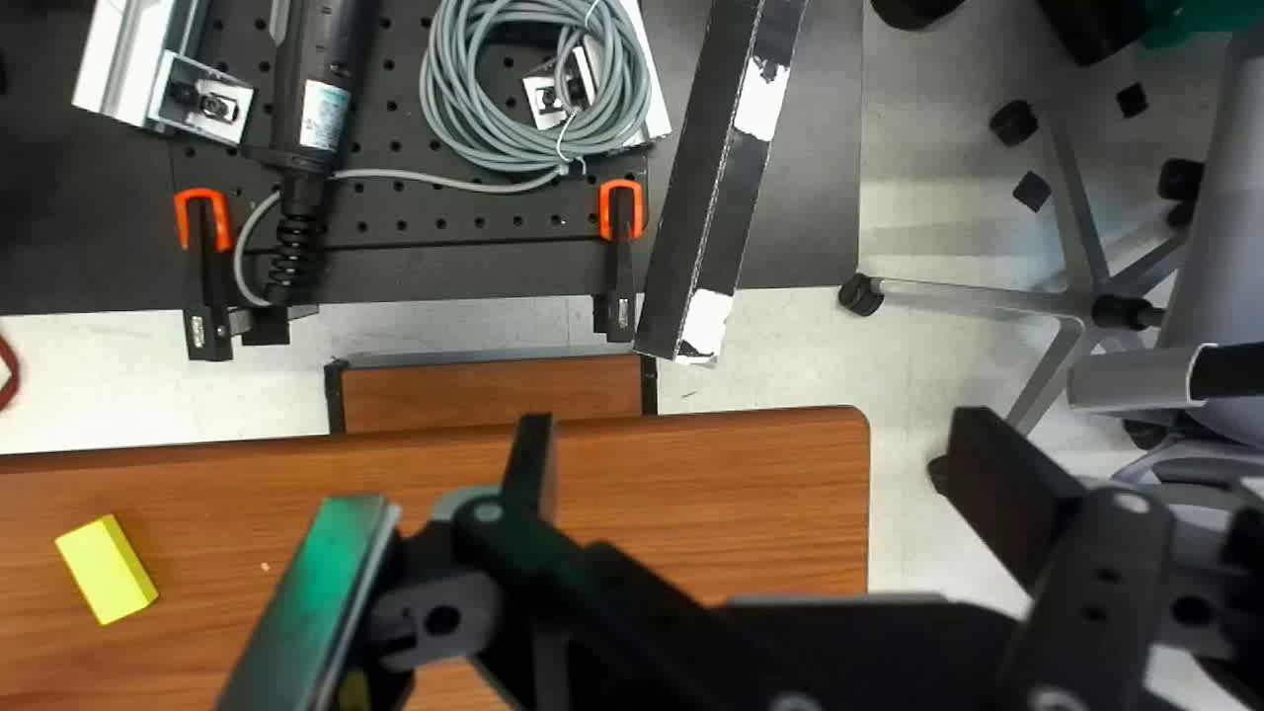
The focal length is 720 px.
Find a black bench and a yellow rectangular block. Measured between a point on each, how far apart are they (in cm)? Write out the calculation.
Black bench: pixel (444, 272), depth ≈ 49.4 cm
Yellow rectangular block: pixel (107, 571), depth ≈ 43.4 cm
Gap in the image plane ≈ 26.4 cm
Depth gap = 49.4 - 43.4 = 6.0 cm
Distance = √(gap in the image plane² + depth gap²) = √(26.4² + 6.0²) = 27.1 cm
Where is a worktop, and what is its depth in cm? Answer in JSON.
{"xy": [711, 493], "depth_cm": 49.7}
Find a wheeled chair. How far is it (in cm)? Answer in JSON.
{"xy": [1082, 297], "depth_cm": 122.4}
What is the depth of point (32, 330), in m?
1.19
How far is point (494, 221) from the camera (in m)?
0.48
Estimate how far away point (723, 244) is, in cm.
49.9
